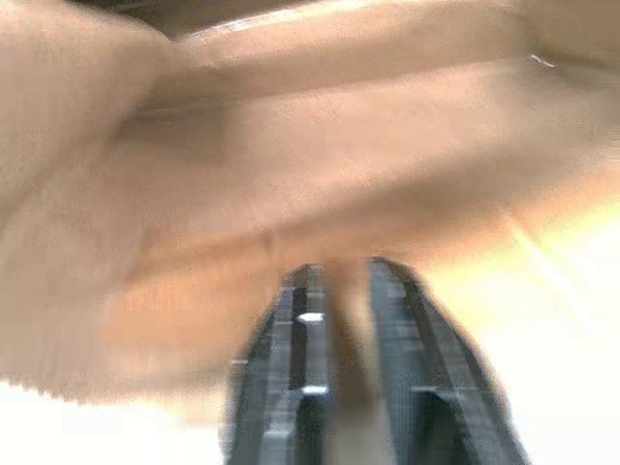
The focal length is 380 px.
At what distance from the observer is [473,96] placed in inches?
6.27

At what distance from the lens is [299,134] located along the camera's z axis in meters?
0.155

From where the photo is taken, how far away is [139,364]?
9.3 cm

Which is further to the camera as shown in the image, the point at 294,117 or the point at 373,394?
the point at 294,117

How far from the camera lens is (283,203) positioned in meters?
0.131

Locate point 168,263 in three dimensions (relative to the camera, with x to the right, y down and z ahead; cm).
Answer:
(-4.1, 0.9, 11.5)

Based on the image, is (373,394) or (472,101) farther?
(472,101)

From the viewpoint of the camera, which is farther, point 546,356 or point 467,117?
point 467,117

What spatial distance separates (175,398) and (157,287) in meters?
0.034

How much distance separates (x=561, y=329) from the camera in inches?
3.88

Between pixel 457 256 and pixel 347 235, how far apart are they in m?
0.034

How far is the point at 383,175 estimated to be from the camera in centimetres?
13.6

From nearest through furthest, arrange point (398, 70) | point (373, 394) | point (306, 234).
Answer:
point (373, 394), point (306, 234), point (398, 70)

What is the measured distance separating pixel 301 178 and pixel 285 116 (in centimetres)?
3.8

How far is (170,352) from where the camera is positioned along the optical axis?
9.5 centimetres

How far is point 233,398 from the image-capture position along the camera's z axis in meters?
0.065

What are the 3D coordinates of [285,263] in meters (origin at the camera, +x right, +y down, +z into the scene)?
(-0.006, 0.009, 0.115)

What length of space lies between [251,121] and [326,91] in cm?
3.6

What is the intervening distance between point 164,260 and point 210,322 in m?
0.028

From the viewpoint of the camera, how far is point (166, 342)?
0.097 meters

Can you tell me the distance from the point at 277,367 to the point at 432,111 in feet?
0.425

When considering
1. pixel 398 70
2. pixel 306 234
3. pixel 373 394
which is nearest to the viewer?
pixel 373 394

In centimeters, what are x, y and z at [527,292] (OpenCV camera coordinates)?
(6.2, 1.6, 10.5)
